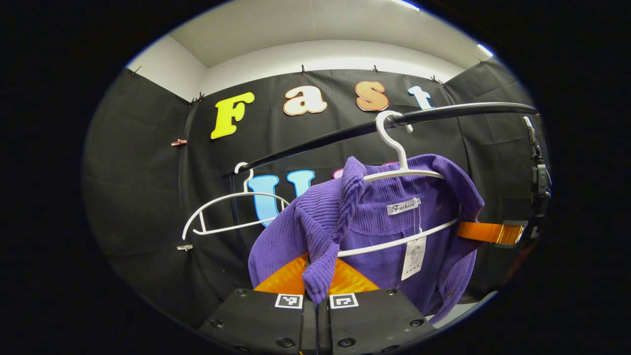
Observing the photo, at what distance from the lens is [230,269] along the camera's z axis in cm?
67.3

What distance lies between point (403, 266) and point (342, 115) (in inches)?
30.19

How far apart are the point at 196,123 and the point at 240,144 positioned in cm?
44.7

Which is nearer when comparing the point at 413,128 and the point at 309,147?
the point at 309,147

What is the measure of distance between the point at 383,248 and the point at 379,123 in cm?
18.2

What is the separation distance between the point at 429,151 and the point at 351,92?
57.3cm

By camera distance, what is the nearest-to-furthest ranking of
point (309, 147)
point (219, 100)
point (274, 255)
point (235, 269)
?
point (274, 255)
point (309, 147)
point (235, 269)
point (219, 100)

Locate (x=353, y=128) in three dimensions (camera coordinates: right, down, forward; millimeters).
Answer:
(54, -80, 204)

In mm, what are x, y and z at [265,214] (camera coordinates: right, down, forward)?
(-229, 183, 691)

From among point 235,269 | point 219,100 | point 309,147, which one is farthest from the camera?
point 219,100

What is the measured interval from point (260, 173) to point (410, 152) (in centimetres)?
77.0

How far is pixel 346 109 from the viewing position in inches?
29.11

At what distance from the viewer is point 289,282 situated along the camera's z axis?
0.278 ft

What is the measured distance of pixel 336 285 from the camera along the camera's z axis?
0.081 m

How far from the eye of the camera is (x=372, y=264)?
177 millimetres

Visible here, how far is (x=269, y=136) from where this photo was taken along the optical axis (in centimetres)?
74.4

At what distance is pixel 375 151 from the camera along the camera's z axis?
0.707 m

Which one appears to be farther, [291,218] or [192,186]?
[192,186]

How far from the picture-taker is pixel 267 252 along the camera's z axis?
146 millimetres

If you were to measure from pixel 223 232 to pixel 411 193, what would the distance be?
870 mm

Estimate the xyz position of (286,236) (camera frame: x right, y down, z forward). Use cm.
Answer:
(-3.0, 6.8, 15.2)

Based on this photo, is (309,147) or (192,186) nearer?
(309,147)

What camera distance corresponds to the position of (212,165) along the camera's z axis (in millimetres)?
733
